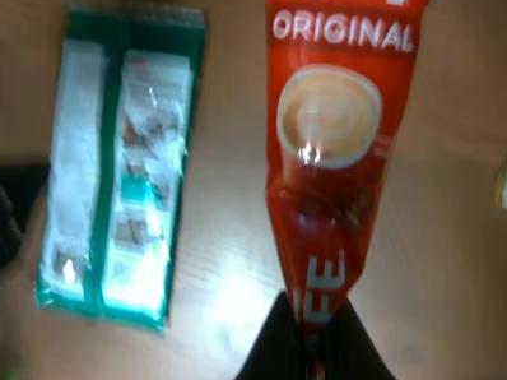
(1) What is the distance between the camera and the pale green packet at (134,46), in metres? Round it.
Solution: That's 0.38 metres.
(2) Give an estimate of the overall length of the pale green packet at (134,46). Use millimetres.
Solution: It's about 309 millimetres long.
